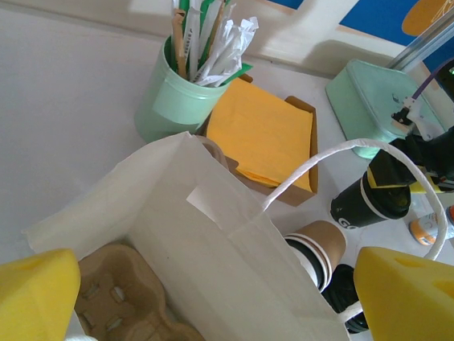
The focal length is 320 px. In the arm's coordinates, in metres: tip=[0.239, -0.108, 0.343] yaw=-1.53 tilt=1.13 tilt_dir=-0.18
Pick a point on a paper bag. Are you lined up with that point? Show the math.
Paper bag: at (232, 278)
Going straight down, the gripper lands: below the picture
Error right in the picture ≈ 0.086 m
Error up in the picture ≈ 0.039 m
Picture right, in the arm's axes = (cos(yaw), sin(yaw)) = (cos(-1.53), sin(-1.53)) = (0.041, -0.999)
Picture up, in the arm's axes = (-sin(yaw), cos(yaw)) = (0.999, 0.041)
Move = error right × picture right + error up × picture up = 0.086 × (0.041, -0.999) + 0.039 × (0.999, 0.041) = (0.042, -0.084) m
New position = tip + move = (0.239, -0.108) + (0.042, -0.084) = (0.281, -0.192) m
Distance to move = √(0.042² + (-0.084)²) = 0.094 m
Lined up (within 0.02 m)? 0.094 ≥ 0.02, so no
